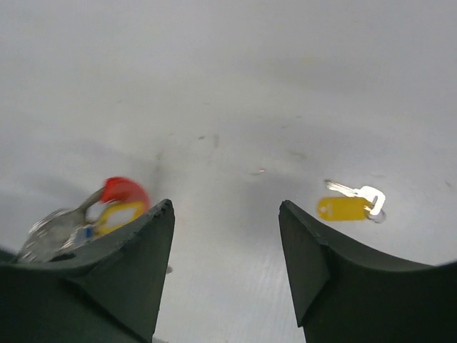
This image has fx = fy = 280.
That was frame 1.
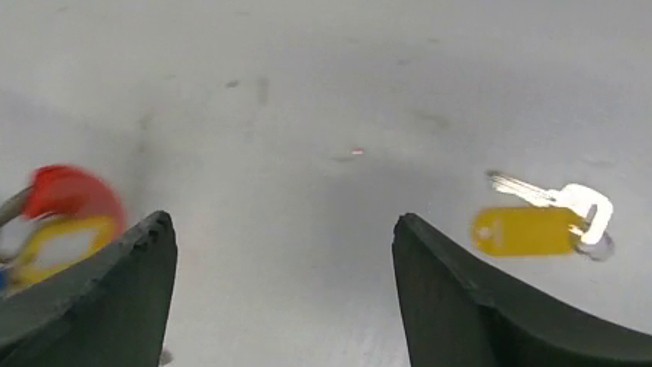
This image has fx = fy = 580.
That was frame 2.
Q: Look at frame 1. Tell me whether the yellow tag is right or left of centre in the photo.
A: right
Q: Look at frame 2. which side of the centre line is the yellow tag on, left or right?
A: right
